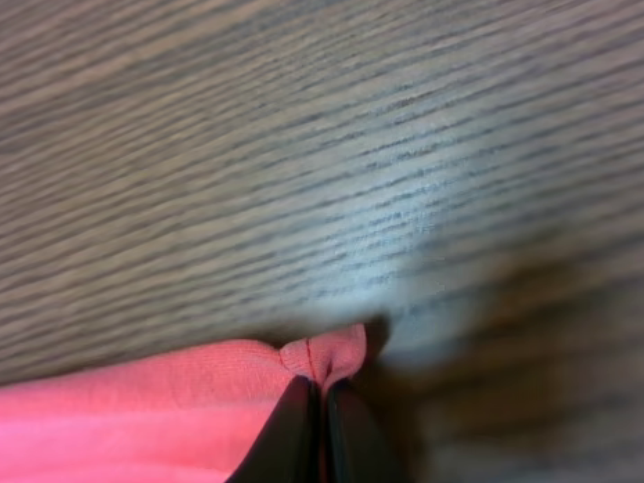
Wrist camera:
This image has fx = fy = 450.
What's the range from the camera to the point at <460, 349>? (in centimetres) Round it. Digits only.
11
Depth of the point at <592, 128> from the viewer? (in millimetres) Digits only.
104
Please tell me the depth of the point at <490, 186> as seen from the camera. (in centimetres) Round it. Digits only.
11
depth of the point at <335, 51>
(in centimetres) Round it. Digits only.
12
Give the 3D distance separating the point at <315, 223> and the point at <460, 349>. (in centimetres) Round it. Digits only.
5
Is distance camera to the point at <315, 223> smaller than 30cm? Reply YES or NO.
YES
